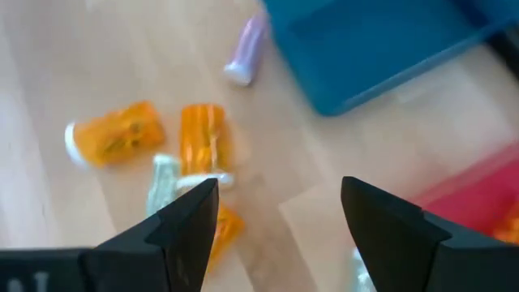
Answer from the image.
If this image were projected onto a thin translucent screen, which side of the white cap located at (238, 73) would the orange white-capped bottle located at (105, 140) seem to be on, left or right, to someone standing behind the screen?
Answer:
right
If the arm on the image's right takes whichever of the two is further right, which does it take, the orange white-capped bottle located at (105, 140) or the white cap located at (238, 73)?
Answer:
the white cap
